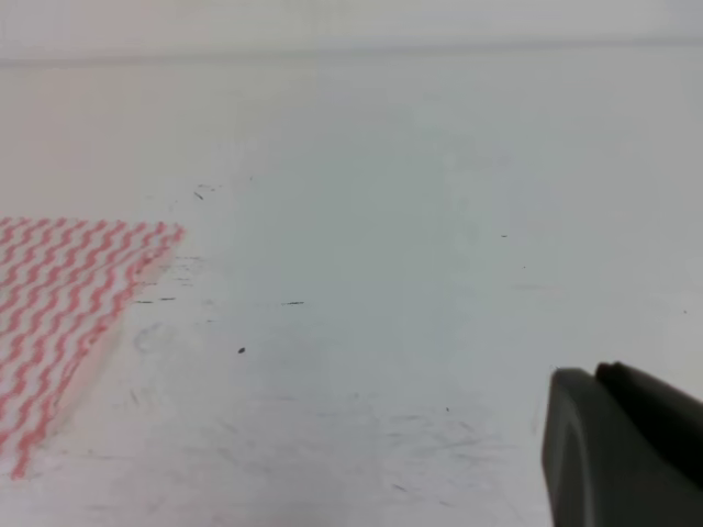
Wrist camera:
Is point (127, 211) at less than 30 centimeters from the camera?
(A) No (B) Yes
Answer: (A)
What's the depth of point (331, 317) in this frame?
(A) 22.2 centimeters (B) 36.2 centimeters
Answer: (B)
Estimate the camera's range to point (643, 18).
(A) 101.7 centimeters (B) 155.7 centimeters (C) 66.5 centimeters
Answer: (C)
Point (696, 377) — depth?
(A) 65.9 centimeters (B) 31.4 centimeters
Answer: (B)
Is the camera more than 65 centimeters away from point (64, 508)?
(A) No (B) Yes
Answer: (A)
